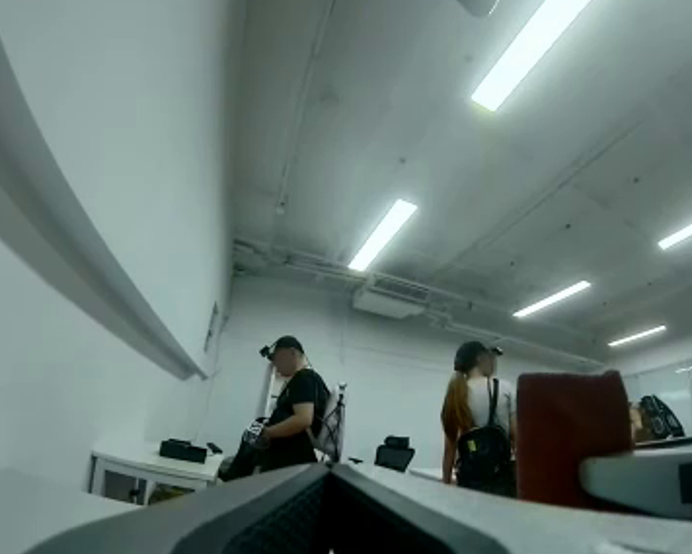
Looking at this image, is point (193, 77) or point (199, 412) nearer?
point (193, 77)

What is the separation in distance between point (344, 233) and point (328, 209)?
1.357 ft

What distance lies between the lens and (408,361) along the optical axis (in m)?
4.079

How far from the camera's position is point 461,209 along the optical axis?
300.3 centimetres

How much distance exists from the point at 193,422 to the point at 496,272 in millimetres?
4402

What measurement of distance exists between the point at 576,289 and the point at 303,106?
3424mm

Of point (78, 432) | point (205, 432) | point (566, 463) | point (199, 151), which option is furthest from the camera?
point (205, 432)

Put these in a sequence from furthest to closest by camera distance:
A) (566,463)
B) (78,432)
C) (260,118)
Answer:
(260,118)
(78,432)
(566,463)

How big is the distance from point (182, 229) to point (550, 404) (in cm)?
171.9

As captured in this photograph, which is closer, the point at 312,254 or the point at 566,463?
the point at 566,463

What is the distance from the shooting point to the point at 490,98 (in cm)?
151.0

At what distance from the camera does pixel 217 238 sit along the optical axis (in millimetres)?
2469

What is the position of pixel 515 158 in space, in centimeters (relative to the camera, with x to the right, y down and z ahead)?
(148.9, -106.4, 237.9)

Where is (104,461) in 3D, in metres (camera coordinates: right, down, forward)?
(-1.054, 0.779, 0.887)

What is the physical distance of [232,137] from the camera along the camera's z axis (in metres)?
2.246

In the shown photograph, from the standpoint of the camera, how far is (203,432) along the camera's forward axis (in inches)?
111.36

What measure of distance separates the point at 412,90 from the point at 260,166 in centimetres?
142.6

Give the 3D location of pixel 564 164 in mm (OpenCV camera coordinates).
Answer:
(1972, -1058, 2319)

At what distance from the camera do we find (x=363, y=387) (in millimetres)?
3700

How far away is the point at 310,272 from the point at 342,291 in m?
0.629

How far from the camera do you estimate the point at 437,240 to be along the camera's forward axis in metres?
3.495

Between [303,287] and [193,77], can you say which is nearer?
[193,77]

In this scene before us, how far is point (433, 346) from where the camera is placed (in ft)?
14.236
